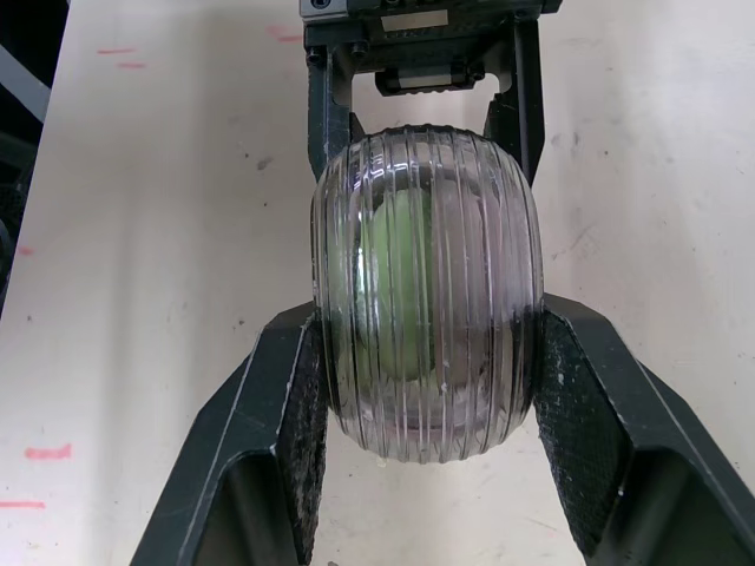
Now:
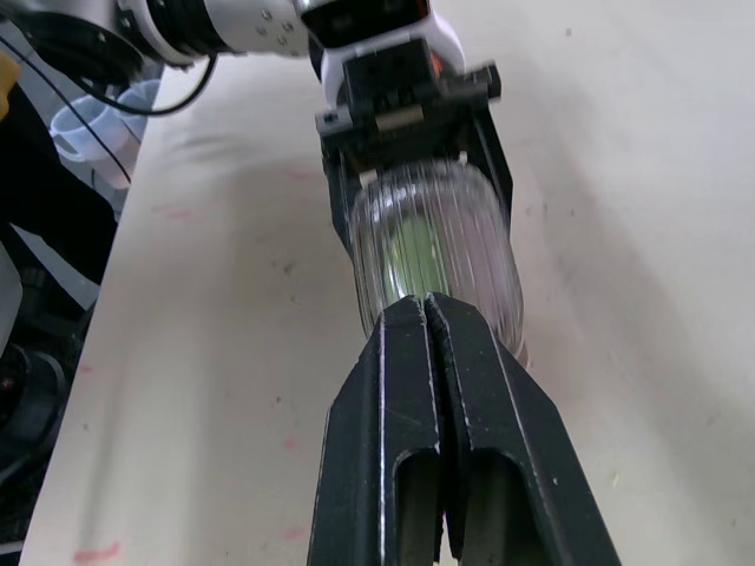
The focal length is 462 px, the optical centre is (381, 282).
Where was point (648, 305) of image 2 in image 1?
[658, 285]
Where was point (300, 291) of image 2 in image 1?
[273, 198]
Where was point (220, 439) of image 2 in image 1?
[173, 357]
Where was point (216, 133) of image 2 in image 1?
out of view
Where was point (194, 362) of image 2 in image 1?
[146, 264]
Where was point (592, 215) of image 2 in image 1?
[627, 160]
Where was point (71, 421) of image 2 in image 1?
[9, 311]
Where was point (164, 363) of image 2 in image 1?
[113, 260]
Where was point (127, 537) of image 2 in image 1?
[75, 444]
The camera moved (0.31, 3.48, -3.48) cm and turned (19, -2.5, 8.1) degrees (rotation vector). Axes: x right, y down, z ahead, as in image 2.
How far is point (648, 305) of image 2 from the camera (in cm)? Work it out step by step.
Match in image 1: (658, 285)
Lens distortion: small
Corrected for the turn = (658, 285) rotated by (-19, 2.5, -8.1) degrees = (708, 401)
Disparity in y = 401 - 305 = 96 px
Pixels from centre = 401 - 282 = 119 px
Depth = (focal length * move down - pixels from centre * move ahead) / disparity = (462 * 3.48 - 119 * (-3.48)) / 96 = (1607.76 - (-414.12)) / 96 = 2021.88 / 96 = 21.1 cm
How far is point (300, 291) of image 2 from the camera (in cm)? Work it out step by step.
Match in image 1: (273, 198)
Lens distortion: small
Corrected for the turn = (273, 198) rotated by (-19, 2.5, -8.1) degrees = (294, 367)
Disparity in y = 367 - 291 = 76 px
Pixels from centre = 367 - 282 = 85 px
Depth = (focal length * move down - pixels from centre * move ahead) / disparity = (462 * 3.48 - 85 * (-3.48)) / 76 = (1607.76 - (-295.8)) / 76 = 1903.56 / 76 = 25.0 cm
